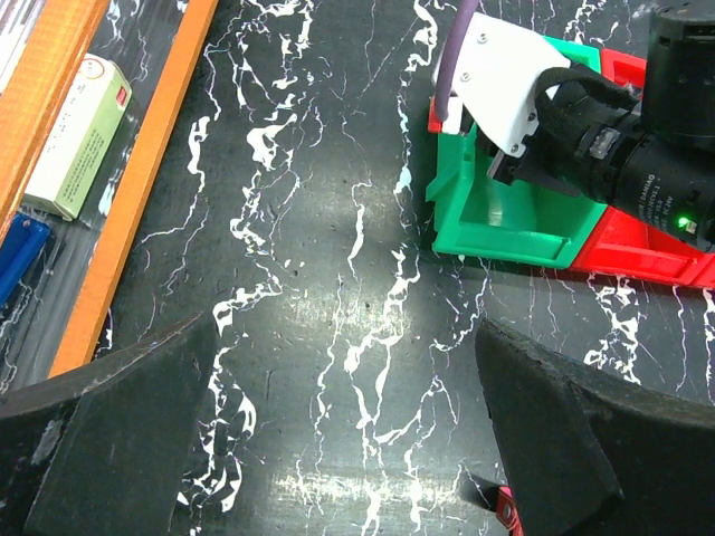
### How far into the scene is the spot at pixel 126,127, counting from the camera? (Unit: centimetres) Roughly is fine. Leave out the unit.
34

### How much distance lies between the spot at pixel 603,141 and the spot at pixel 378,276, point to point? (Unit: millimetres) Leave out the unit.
187

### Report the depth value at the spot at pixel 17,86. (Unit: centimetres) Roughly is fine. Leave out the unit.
19

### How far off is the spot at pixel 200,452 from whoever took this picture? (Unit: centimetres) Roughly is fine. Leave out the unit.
31

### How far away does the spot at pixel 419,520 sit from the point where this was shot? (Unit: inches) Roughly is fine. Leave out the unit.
13

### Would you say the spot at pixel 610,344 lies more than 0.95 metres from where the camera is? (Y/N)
N

